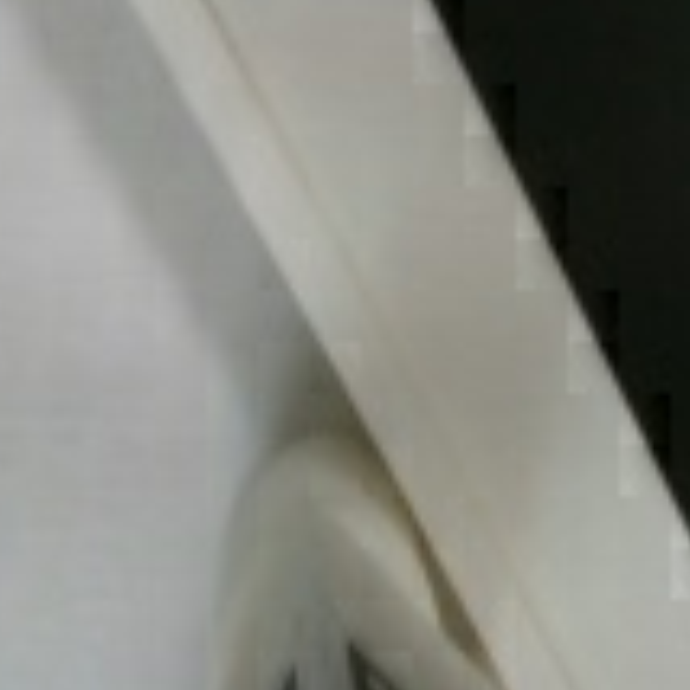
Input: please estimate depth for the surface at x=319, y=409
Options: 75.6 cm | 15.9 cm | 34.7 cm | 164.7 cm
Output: 15.9 cm
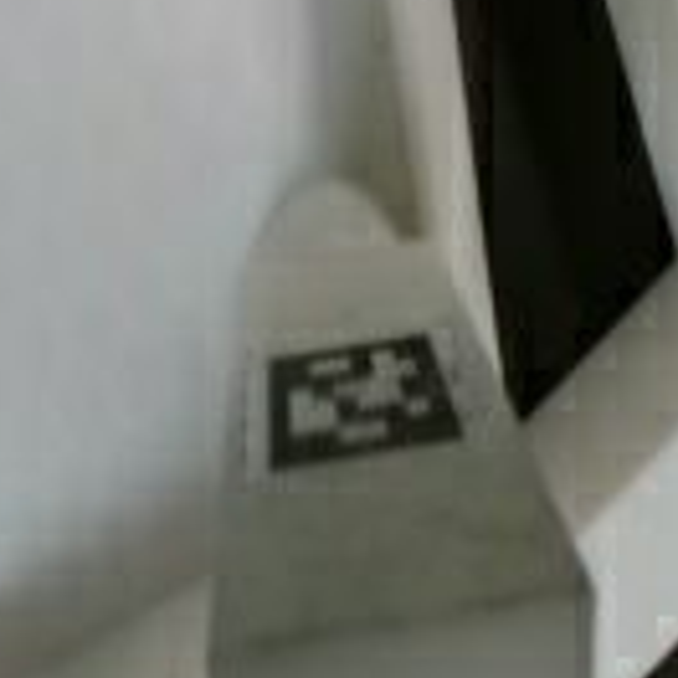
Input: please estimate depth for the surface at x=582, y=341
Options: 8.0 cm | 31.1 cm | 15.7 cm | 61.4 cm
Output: 15.7 cm
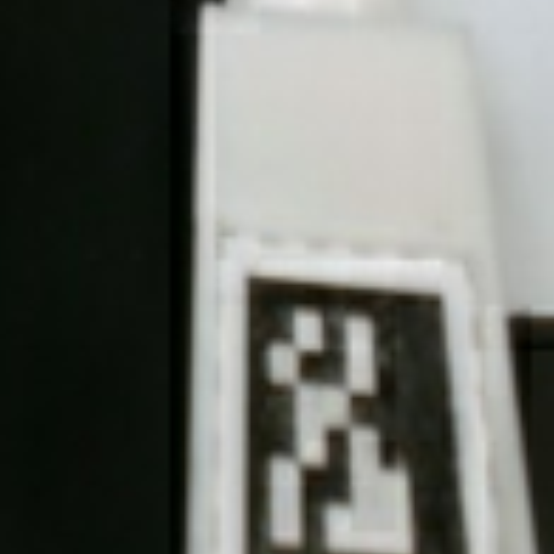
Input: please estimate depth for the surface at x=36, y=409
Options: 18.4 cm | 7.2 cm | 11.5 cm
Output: 11.5 cm
